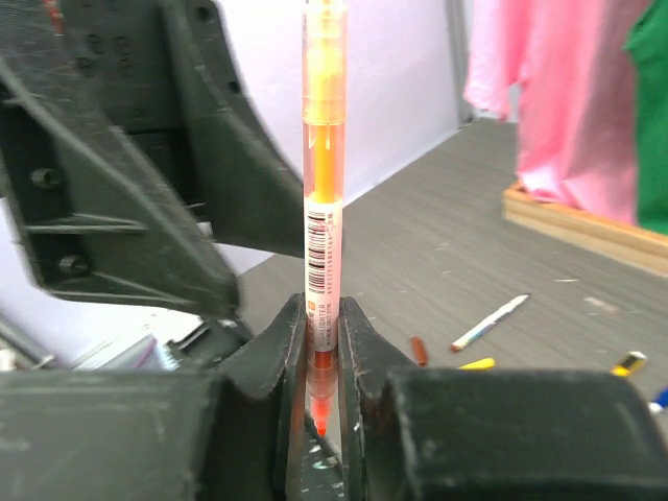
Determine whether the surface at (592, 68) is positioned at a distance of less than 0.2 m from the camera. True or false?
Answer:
False
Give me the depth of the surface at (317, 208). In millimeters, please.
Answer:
About 100 mm
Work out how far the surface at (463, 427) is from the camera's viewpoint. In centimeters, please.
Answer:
About 3.1 cm
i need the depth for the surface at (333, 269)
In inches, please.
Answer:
About 4.3 in
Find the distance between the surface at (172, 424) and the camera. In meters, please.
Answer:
About 0.031 m
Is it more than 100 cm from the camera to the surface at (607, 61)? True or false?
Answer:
False
